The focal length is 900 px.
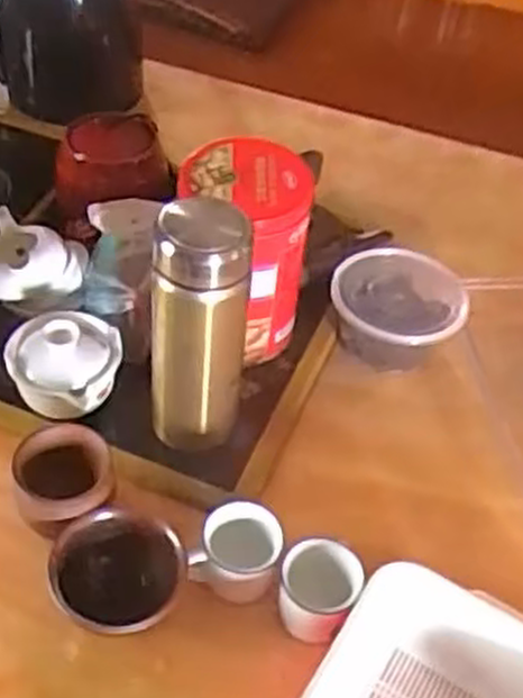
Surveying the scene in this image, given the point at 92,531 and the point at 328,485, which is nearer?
the point at 92,531

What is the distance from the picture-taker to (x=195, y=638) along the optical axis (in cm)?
61.1

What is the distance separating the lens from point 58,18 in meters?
0.91

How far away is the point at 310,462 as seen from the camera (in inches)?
28.00

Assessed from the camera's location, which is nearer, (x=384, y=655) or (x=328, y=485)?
(x=384, y=655)

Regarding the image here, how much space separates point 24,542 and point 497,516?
353 millimetres

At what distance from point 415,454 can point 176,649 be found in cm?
24.5

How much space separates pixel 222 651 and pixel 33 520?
154 mm

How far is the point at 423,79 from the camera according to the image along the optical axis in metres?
1.53

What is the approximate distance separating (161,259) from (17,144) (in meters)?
0.42

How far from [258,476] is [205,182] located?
0.23 m

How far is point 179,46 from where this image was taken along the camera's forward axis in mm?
1296

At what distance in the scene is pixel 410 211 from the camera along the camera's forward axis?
0.94 metres

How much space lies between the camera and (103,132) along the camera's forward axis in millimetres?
782

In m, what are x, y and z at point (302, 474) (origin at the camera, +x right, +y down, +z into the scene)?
(0.031, 0.097, 0.704)

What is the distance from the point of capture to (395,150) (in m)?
0.96

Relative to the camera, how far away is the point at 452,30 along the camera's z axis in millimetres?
1589

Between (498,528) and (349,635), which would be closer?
(349,635)

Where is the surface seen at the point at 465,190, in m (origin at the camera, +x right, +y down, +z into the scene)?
(0.212, -0.166, 0.955)

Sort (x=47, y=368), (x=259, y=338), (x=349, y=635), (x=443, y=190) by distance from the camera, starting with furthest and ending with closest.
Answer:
(x=443, y=190)
(x=259, y=338)
(x=47, y=368)
(x=349, y=635)

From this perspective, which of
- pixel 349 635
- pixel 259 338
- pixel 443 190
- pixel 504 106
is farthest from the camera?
pixel 504 106

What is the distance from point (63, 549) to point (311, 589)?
6.47 inches

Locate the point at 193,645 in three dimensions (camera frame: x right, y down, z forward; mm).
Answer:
(-46, 198, 608)
